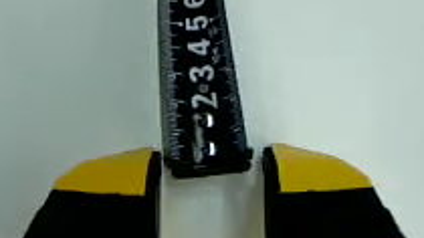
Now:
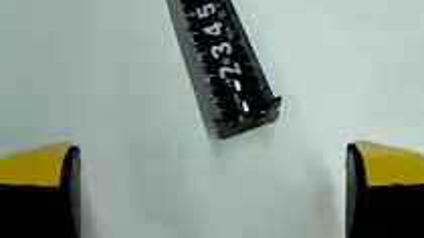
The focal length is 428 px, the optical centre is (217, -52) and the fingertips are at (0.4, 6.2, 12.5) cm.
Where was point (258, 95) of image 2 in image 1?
[230, 139]
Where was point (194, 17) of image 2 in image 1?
[181, 28]
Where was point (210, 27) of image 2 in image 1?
[196, 43]
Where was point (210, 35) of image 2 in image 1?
[194, 53]
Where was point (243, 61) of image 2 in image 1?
[222, 93]
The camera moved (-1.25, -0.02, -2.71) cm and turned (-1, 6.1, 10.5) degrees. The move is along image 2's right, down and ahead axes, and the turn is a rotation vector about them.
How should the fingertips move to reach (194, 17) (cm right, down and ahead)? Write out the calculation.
Match in image 1: (181, 28)
Lens distortion: small
Without the rotation = (181, 28) rotated by (1, -6.1, -10.5) degrees = (150, 31)
Disparity in x = 150 - 194 = -44 px
Pixels from centre = 150 - 217 = -67 px
Depth = (focal length * move right - pixels from centre * move ahead) / disparity = (428 * (-1.25) - (-67) * (-2.71)) / (-44) = (-535 - 181.57) / (-44) = -716.57 / (-44) = 16.3 cm
Right of the camera = (x - centre x) * depth / focal length = (194 - 217) * 16.3 / 428 = -0.9 cm
Down from the camera = (y - centre y) * depth / focal length = (17 - (-52)) * 16.3 / 428 = 2.6 cm
From the fingertips = (right, down, depth) - fingertips = (-0.9, 2.6, 16.3) - (0.4, 6.2, 12.5) = (-1.3, -3.6, 3.8) cm
If I closed now, would that point be between the fingertips? no
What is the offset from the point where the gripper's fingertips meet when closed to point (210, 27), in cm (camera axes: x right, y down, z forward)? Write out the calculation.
Match in image 1: (196, 43)
Lens distortion: small
Without the rotation = (196, 43) rotated by (1, -6.1, -10.5) degrees = (168, 42)
Disparity in x = 168 - 210 = -42 px
Pixels from centre = 168 - 217 = -49 px
Depth = (focal length * move right - pixels from centre * move ahead) / disparity = (428 * (-1.25) - (-49) * (-2.71)) / (-42) = (-535 - 132.79) / (-42) = -667.79 / (-42) = 15.9 cm
Right of the camera = (x - centre x) * depth / focal length = (210 - 217) * 15.9 / 428 = -0.3 cm
Down from the camera = (y - centre y) * depth / focal length = (27 - (-52)) * 15.9 / 428 = 2.9 cm
From the fingertips = (right, down, depth) - fingertips = (-0.3, 2.9, 15.9) - (0.4, 6.2, 12.5) = (-0.7, -3.3, 3.4) cm
If I closed now, would that point be between the fingertips? no
